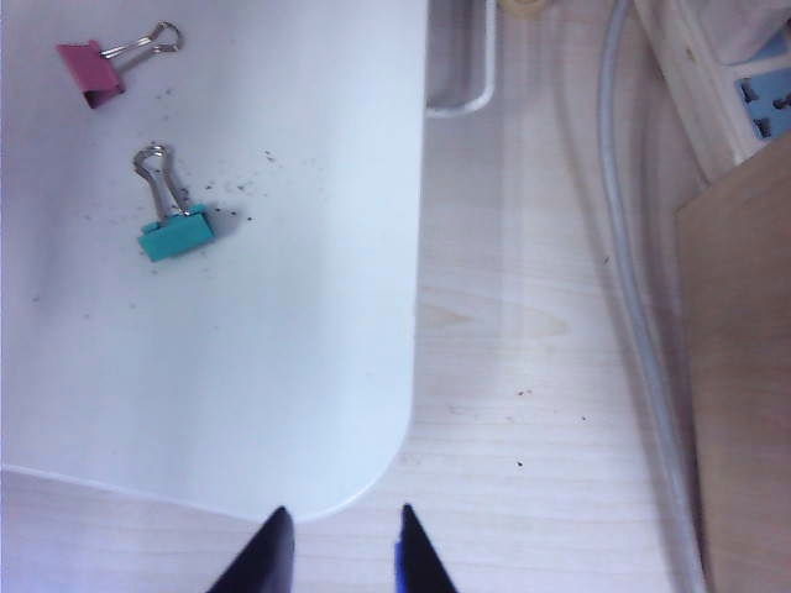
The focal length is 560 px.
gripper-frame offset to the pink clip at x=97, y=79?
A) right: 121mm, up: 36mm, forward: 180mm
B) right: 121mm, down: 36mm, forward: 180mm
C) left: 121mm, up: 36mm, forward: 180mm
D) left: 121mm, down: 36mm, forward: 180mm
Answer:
C) left: 121mm, up: 36mm, forward: 180mm
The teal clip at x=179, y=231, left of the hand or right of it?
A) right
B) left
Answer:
B) left
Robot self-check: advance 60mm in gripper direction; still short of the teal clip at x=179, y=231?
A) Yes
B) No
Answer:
A) Yes
